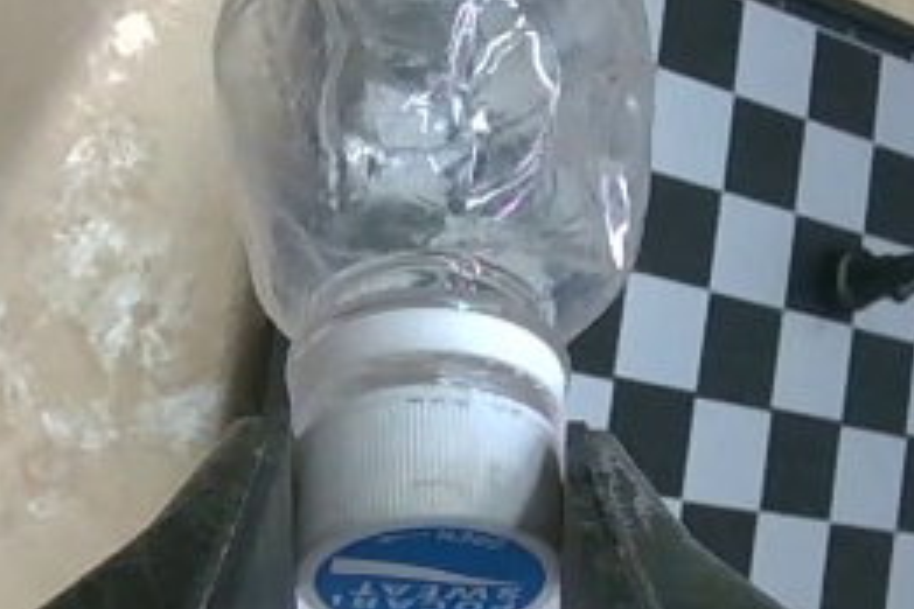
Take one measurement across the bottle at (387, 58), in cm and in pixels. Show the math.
True span: about 5.3 cm
Opposite edges: (220, 79), (640, 28)
Span in the image = sqrt((640 - 220)^2 + (79 - 28)^2) = 423 px
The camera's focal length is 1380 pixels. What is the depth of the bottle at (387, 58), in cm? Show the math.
Distance = focal length * true span / span in the image = 1380 * 5.3 / 423 = 17.3 cm
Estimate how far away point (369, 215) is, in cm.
15.4
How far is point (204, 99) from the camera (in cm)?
41.0
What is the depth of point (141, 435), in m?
0.398
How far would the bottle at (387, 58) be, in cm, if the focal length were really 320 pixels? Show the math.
Distance = focal length * true span / span in the image = 320 * 5.3 / 423 = 4.0 cm
